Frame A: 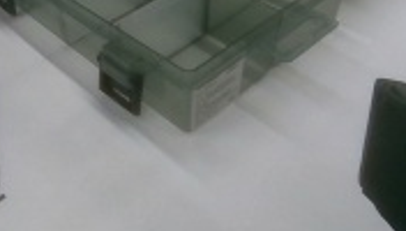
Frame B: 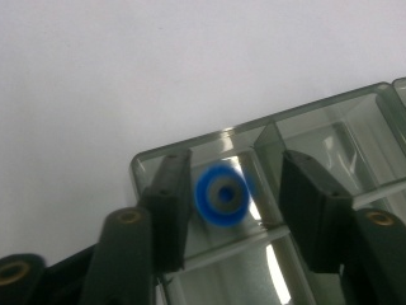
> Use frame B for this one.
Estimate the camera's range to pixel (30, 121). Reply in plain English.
The estimated depth of pixel (30, 121) from the camera is 16.2 cm.
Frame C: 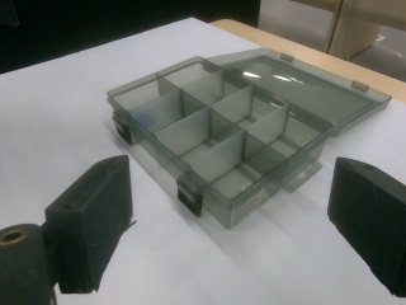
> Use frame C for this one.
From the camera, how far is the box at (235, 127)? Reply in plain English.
The range from the camera to the box at (235, 127) is 25.4 cm.
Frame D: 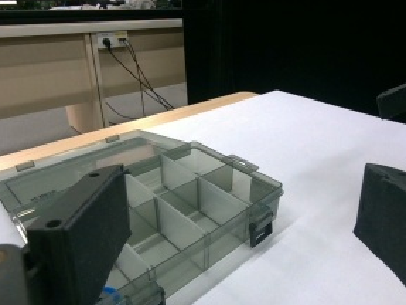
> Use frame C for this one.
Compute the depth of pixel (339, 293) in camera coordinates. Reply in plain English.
The distance between the lens and pixel (339, 293) is 18.4 cm.
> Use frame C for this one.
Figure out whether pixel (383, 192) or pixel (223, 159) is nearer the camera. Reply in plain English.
Between pixel (223, 159) and pixel (383, 192), the one that comes first in depth is pixel (383, 192).
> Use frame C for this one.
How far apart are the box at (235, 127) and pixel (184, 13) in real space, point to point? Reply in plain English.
The Euclidean distance from the box at (235, 127) to pixel (184, 13) measures 76.2 cm.
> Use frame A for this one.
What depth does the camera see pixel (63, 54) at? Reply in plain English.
The photo places pixel (63, 54) at a depth of 27.8 cm.
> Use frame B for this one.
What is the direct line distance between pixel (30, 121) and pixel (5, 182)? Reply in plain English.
The direct distance between pixel (30, 121) and pixel (5, 182) works out to 3.6 cm.
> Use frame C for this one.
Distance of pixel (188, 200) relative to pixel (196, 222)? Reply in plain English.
distance from pixel (196, 222) to pixel (188, 200) is roughly 2.0 cm
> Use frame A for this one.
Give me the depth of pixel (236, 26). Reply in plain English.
Along the camera's viewing axis, pixel (236, 26) is 27.3 cm out.
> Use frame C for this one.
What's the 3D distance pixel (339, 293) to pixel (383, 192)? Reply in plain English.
The distance separating pixel (339, 293) and pixel (383, 192) is roughly 14.9 cm.
